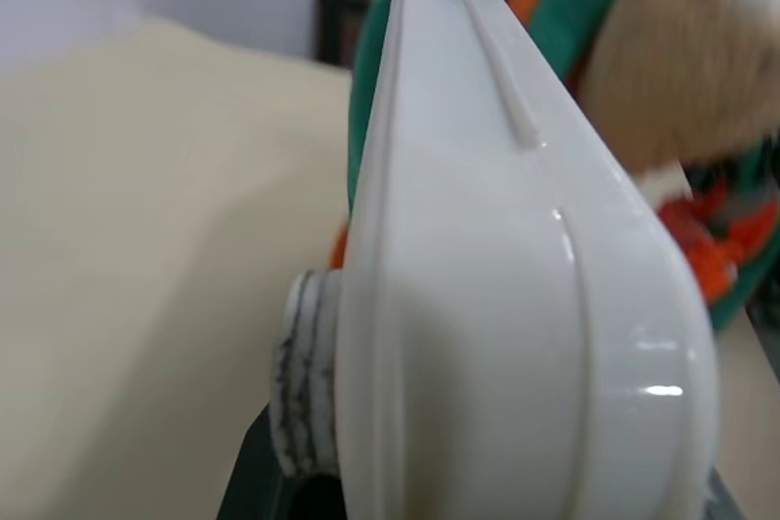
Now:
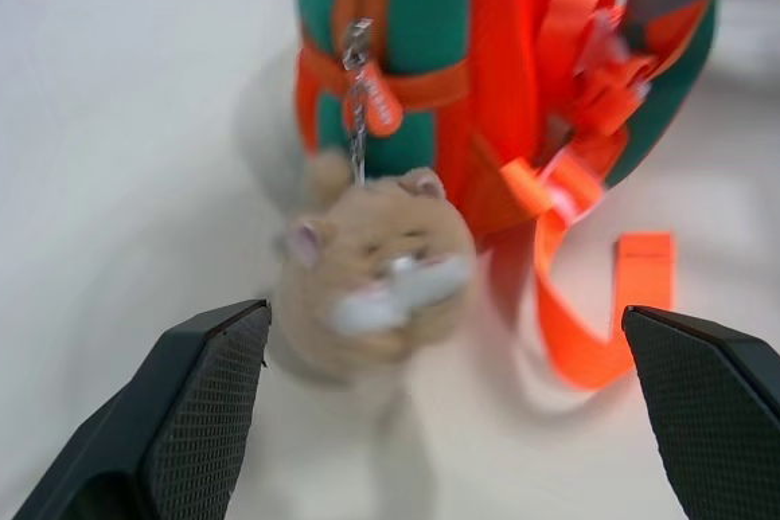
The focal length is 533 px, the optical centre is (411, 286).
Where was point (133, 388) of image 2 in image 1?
on the gripper
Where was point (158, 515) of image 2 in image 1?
on the gripper
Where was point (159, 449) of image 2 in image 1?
on the gripper
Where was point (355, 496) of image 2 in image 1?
out of view
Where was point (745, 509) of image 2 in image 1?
on the gripper
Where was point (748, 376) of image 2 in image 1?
on the gripper
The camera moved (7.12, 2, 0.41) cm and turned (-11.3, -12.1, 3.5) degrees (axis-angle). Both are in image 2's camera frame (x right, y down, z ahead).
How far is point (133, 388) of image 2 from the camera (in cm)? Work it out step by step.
In image 1: it moves with the camera, so can't triangulate
Depth ~ 6.7 cm
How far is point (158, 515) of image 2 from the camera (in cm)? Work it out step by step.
In image 1: it moves with the camera, so can't triangulate
Depth ~ 6.0 cm
